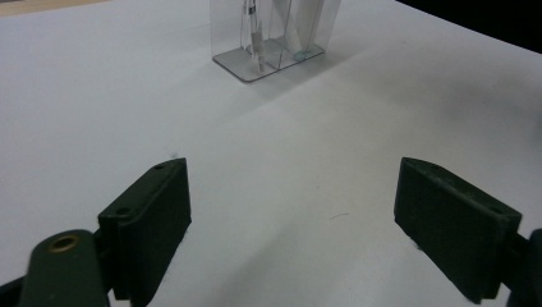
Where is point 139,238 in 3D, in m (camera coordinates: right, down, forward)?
(-0.030, 0.020, 0.064)

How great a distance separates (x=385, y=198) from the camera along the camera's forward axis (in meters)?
0.19

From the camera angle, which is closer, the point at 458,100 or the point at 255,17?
the point at 255,17

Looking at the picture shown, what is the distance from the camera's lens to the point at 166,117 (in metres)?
0.22

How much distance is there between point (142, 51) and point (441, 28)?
445mm

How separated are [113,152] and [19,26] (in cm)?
22.0

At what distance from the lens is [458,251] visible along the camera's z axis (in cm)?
7.0

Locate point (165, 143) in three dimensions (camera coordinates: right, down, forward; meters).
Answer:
(-0.076, -0.007, 0.200)

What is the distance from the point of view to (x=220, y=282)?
14.1 cm

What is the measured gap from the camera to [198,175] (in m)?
0.18

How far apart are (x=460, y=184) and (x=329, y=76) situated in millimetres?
238

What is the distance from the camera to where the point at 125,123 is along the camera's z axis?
209 millimetres

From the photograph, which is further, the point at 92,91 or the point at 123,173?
the point at 92,91

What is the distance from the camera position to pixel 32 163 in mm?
174

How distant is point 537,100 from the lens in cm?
31.7

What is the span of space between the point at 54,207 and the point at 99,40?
0.670 feet

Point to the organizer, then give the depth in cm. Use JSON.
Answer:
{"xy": [272, 39], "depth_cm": 24.9}
